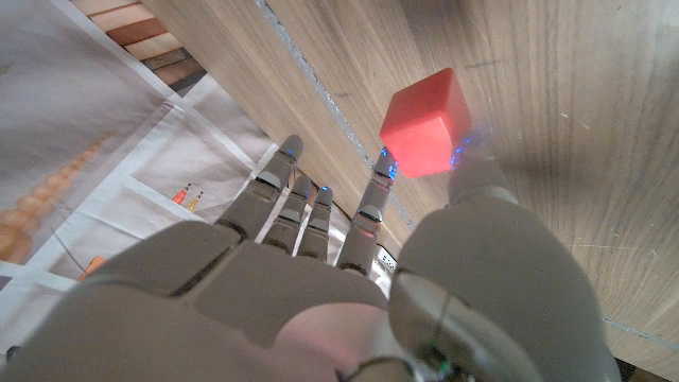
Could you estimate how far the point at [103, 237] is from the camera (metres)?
~0.376 m

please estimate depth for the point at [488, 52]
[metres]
~0.175 m

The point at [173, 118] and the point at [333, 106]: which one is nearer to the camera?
the point at [333, 106]

